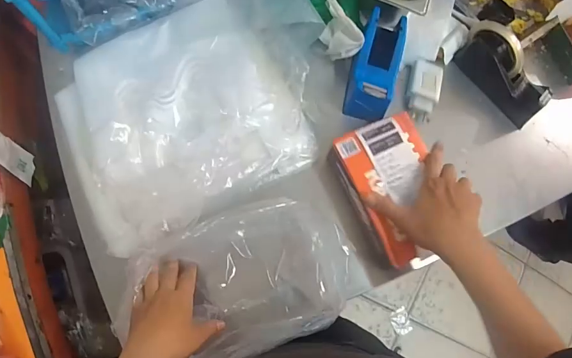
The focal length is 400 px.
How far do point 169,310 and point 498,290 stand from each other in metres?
0.34

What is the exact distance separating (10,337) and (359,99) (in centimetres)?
61.7

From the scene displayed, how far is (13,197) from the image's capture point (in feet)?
1.77

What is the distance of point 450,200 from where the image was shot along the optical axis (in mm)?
409

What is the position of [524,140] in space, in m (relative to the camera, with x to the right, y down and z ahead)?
(0.384, -0.079, 0.555)

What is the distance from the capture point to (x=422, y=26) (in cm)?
58.0

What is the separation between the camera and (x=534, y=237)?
123.9 centimetres

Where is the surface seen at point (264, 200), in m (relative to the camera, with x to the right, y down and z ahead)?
(-0.025, 0.025, 0.477)

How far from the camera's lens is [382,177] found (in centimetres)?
46.7

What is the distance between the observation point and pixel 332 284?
1.424 feet

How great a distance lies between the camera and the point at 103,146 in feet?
1.59

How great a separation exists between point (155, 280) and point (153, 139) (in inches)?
7.07

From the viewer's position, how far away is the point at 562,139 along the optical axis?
1.810 feet

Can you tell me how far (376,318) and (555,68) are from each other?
96.8 centimetres

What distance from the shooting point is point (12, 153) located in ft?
1.77

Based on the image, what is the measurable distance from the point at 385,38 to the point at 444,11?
12.3cm

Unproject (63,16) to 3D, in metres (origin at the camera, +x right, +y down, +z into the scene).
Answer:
(-0.338, -0.273, 0.510)
